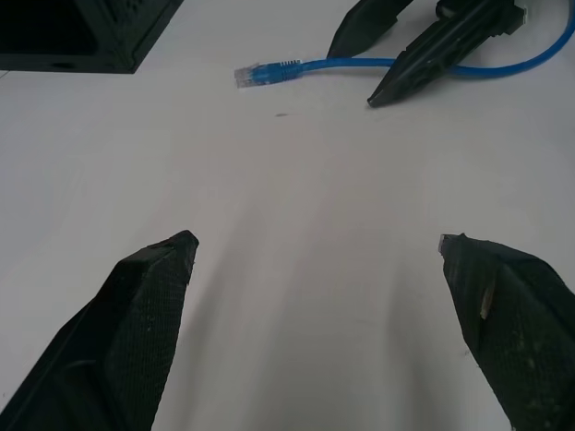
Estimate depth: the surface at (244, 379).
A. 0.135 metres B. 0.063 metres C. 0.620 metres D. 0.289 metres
A. 0.135 metres
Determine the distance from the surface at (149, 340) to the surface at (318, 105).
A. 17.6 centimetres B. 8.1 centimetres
A. 17.6 centimetres
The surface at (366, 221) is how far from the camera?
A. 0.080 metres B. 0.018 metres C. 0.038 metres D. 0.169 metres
D. 0.169 metres
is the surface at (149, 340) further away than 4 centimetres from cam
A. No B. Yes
B. Yes
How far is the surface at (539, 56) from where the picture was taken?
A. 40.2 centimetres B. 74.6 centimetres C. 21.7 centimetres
C. 21.7 centimetres
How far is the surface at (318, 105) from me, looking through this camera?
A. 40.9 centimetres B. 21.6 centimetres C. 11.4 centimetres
B. 21.6 centimetres
